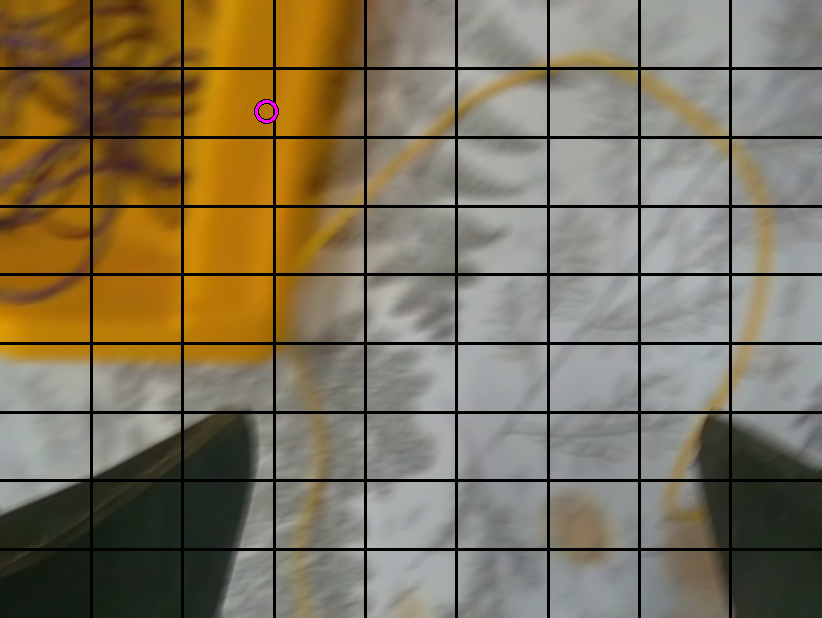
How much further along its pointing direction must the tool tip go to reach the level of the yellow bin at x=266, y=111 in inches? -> ~3.5 inches
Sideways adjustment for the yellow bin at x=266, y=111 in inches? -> Left 2.1 inches
